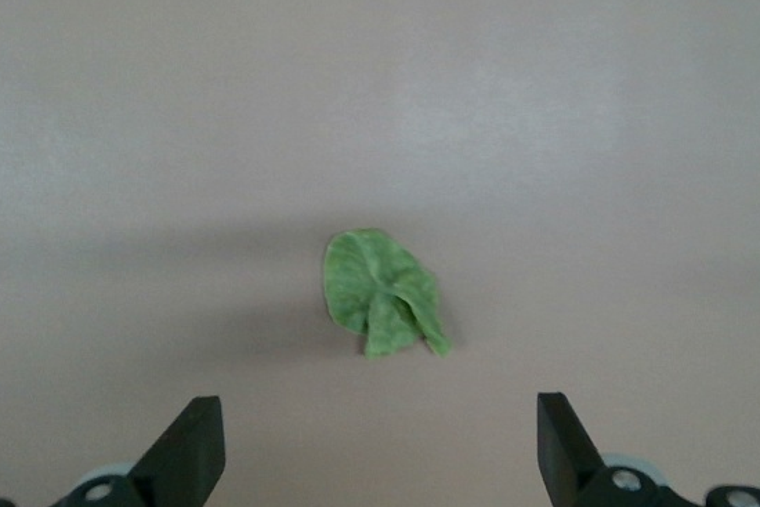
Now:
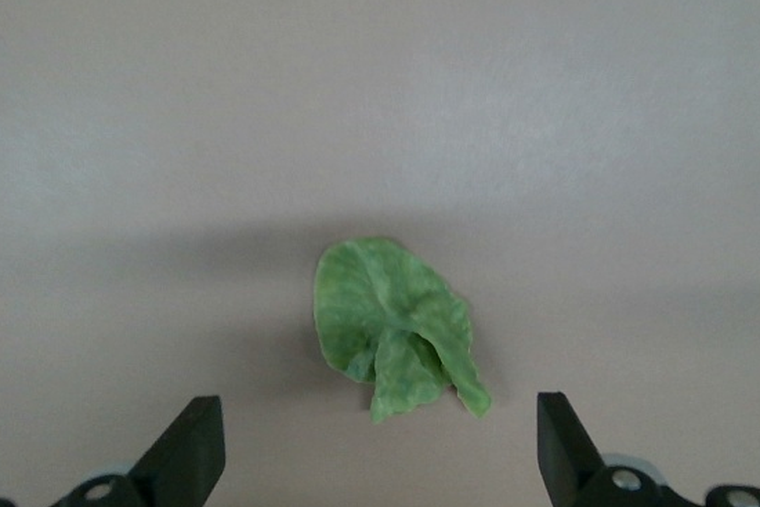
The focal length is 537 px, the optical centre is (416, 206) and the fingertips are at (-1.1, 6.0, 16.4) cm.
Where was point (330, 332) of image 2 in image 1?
[335, 297]
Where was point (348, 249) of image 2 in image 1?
[349, 237]
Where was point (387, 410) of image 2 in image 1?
[377, 351]
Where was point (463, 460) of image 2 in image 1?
[431, 389]
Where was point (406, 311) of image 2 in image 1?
[390, 281]
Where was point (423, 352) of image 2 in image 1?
[402, 310]
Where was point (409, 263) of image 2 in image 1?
[392, 247]
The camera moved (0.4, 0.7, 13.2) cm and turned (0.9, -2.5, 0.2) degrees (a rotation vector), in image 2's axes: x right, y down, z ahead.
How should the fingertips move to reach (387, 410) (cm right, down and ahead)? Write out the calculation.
In image 1: (377, 351)
Lens distortion: small
Corrected for the turn = (377, 351) rotated by (-0.9, 2.5, -0.2) degrees = (401, 360)
Disparity in y = 360 - 410 = -50 px
Pixels from centre = 360 - 206 = 154 px
Depth = (focal length * move down - pixels from centre * move ahead) / disparity = (537 * 0.7 - 154 * 13.2) / (-50) = (375.9 - 2032.8) / (-50) = -1656.9 / (-50) = 33.1 cm
Right of the camera = (x - centre x) * depth / focal length = (387 - 416) * 33.1 / 537 = -1.8 cm
Down from the camera = (y - centre y) * depth / focal length = (410 - 206) * 33.1 / 537 = 12.6 cm
Offset = (right, down, depth) - fingertips = (-1.8, 12.6, 33.1) - (-1.1, 6.0, 16.4) = (-0.7, 6.6, 16.7) cm
If I closed now, would that point be between the fingertips? no
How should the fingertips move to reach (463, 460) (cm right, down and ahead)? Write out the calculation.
In image 1: (431, 389)
Lens distortion: small
Corrected for the turn = (431, 389) rotated by (-0.9, 2.5, -0.2) degrees = (455, 399)
Disparity in y = 399 - 460 = -61 px
Pixels from centre = 399 - 206 = 193 px
Depth = (focal length * move down - pixels from centre * move ahead) / disparity = (537 * 0.7 - 193 * 13.2) / (-61) = (375.9 - 2547.6) / (-61) = -2171.7 / (-61) = 35.6 cm
Right of the camera ≈ 3.2 cm
Down from the camera ≈ 17.0 cm
Offset = (right, down, depth) - fingertips = (3.2, 17.0, 35.6) - (-1.1, 6.0, 16.4) = (4.3, 11.0, 19.2) cm
If I closed now, would that point be between the fingertips? no
